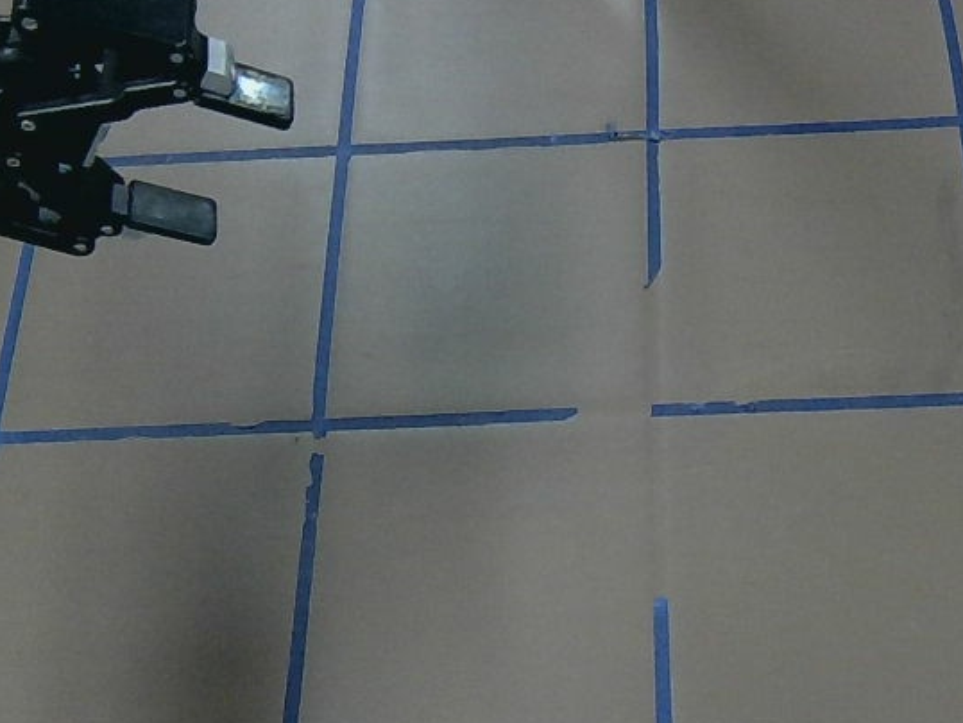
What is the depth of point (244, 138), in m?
0.999
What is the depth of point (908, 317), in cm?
90.3
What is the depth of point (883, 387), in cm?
87.8
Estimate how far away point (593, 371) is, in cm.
90.0
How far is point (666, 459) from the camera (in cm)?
86.6
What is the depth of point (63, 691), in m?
0.826
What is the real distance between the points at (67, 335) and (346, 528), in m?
0.278
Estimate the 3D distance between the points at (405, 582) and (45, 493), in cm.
27.0
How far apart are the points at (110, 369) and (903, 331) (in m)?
0.581
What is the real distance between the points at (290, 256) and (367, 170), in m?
0.095
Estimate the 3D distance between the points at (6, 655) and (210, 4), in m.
0.561
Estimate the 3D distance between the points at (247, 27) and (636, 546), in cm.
56.5
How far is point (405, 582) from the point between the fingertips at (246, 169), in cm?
37.6
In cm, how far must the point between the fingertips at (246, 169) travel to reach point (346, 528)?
38.0
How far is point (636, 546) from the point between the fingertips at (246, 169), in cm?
40.0
